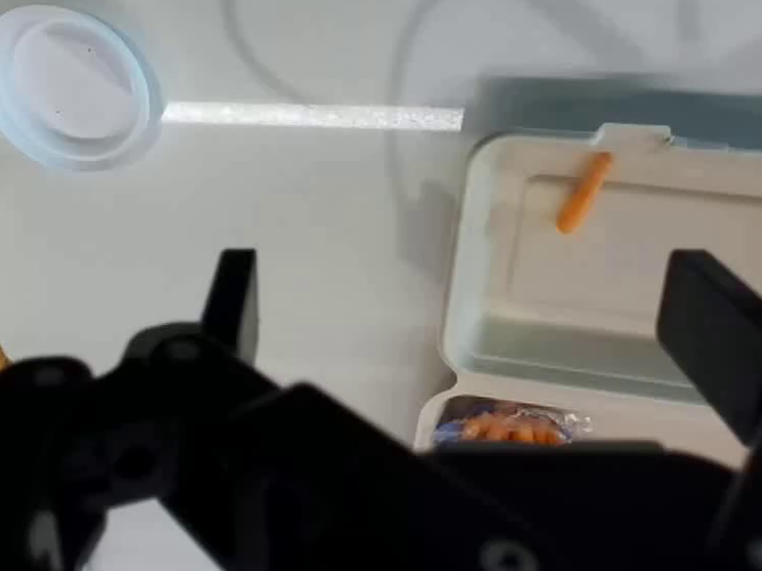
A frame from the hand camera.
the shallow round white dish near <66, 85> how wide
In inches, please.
3.8
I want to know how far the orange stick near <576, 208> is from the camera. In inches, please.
14.9
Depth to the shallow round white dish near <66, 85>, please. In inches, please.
16.2
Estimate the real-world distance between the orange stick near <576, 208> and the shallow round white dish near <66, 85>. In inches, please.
10.9
